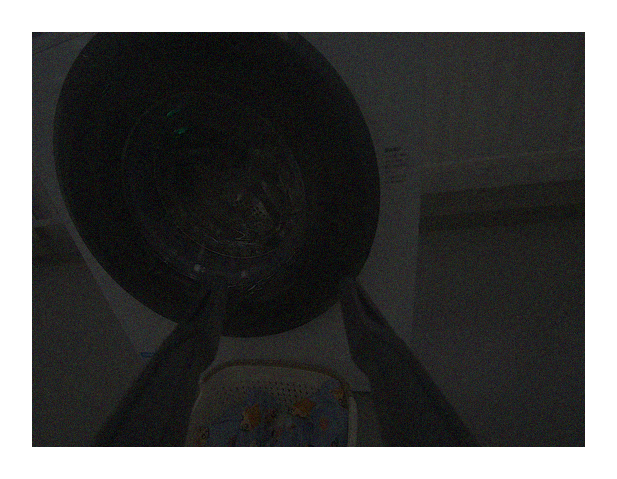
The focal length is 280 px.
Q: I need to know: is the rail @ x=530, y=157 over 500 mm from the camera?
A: yes
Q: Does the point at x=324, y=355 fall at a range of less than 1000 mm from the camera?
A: yes
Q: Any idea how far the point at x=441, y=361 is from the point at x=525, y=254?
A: 610 mm
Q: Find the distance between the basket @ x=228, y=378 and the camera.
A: 553 mm
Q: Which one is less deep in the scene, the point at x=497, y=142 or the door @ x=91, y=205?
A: the door @ x=91, y=205
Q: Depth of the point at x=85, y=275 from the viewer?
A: 1345 mm
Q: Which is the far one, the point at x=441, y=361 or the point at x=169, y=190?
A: the point at x=441, y=361
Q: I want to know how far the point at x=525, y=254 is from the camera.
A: 1043 mm
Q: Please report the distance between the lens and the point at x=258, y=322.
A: 483 mm
